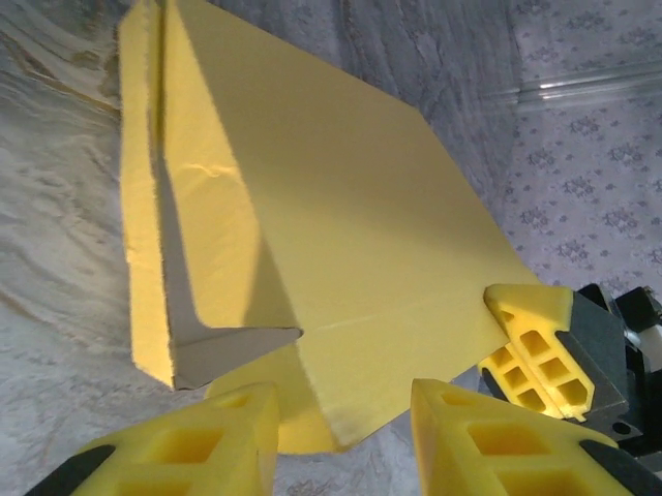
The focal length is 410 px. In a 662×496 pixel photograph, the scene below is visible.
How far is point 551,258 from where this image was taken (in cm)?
70.0

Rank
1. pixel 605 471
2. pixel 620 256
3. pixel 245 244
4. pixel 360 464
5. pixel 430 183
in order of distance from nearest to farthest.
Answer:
pixel 605 471
pixel 245 244
pixel 430 183
pixel 360 464
pixel 620 256

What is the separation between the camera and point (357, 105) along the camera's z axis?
0.21 m

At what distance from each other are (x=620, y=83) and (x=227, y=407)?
86.2cm

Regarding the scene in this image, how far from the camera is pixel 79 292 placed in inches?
5.95

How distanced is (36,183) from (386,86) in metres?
0.26

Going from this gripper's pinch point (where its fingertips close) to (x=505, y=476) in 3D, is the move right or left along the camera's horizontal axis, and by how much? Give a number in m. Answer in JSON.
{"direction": "right", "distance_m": 0.023}

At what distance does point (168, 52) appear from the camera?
0.445 feet

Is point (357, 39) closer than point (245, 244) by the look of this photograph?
No

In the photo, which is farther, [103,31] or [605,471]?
[103,31]

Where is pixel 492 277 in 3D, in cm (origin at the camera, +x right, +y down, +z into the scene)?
(8.2, 1.5, 21.2)

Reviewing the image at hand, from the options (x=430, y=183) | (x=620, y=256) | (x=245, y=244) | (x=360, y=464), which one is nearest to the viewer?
(x=245, y=244)

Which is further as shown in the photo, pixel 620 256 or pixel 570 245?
pixel 570 245

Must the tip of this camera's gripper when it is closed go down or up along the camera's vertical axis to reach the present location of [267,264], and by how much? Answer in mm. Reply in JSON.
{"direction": "up", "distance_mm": 31}

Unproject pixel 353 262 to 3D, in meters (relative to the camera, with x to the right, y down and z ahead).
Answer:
(0.005, 0.005, 0.131)

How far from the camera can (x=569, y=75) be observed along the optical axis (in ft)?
2.38

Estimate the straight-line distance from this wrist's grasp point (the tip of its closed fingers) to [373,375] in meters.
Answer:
0.02

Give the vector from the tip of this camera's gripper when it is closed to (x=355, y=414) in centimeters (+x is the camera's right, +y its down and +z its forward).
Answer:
(0.3, 0.5, 0.5)

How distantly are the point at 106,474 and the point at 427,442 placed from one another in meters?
0.06

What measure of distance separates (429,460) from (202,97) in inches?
4.58

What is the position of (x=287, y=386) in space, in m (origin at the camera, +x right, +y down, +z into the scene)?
(-0.012, 0.033, 0.097)

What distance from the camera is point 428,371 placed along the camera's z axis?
0.13 m

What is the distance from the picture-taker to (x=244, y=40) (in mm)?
158

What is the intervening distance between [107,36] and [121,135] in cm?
3.7

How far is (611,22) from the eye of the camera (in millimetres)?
604

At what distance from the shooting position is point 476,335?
164 mm

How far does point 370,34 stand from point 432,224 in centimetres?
18.7
